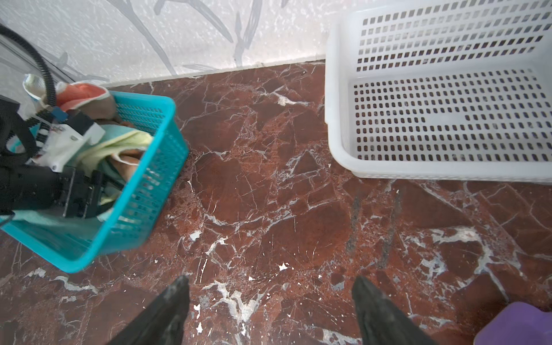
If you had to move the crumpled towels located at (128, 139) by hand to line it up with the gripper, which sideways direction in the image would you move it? right
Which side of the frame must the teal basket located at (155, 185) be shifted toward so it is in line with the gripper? right
